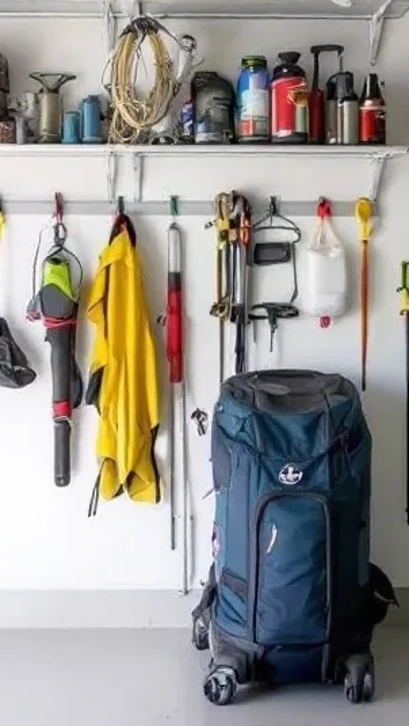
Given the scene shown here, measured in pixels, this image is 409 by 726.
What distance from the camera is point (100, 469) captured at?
127 inches

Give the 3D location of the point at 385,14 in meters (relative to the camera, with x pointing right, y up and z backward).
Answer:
(0.62, 1.19, -3.02)

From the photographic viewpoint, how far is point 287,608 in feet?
9.00

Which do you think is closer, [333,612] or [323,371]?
[333,612]

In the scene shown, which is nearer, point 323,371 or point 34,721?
point 34,721

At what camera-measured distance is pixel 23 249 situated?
320cm

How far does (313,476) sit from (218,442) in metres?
0.31

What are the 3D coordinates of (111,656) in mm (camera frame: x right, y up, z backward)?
(-302, -946, -3136)

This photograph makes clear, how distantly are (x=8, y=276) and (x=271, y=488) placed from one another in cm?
120

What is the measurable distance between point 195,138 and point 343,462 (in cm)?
113

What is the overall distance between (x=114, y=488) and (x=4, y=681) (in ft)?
2.22

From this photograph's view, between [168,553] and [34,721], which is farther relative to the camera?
[168,553]

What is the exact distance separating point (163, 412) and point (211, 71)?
1204mm

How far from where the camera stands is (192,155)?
3.09 meters

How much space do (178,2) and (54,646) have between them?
217cm

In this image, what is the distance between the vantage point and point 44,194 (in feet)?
10.4

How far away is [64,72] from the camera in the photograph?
10.2 ft

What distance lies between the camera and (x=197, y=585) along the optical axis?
3.35 meters

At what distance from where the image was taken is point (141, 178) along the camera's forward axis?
124 inches

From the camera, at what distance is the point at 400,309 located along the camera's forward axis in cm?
322

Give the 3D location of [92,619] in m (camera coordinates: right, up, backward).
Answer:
(-0.39, -0.89, -3.35)
